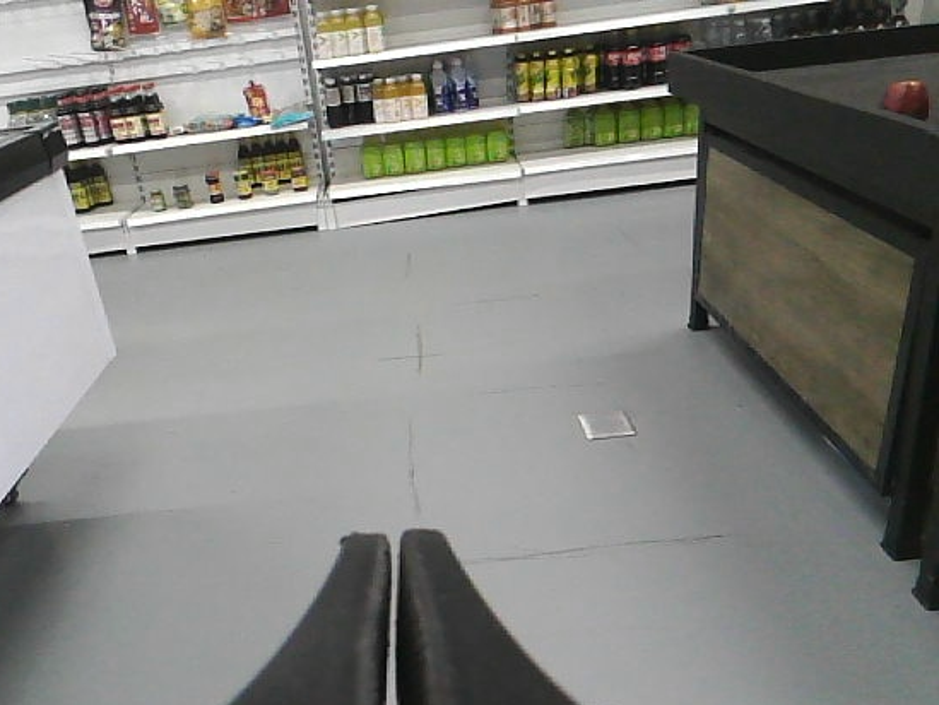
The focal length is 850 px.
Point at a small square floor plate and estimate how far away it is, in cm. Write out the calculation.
Location: (599, 426)
Edges: (583, 428), (632, 423)
Size in the image = sqrt((632 - 583)^2 + (428 - 423)^2) = 49 px
Physical size ≈ 11.7 cm
Distance = focal length * physical size / size in the image = 850 * 11.7 / 49 = 203.0 cm
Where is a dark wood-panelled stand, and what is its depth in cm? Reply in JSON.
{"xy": [814, 269], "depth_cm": 164.9}
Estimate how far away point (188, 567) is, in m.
1.716
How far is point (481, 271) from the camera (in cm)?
314.5
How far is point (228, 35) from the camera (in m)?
3.937
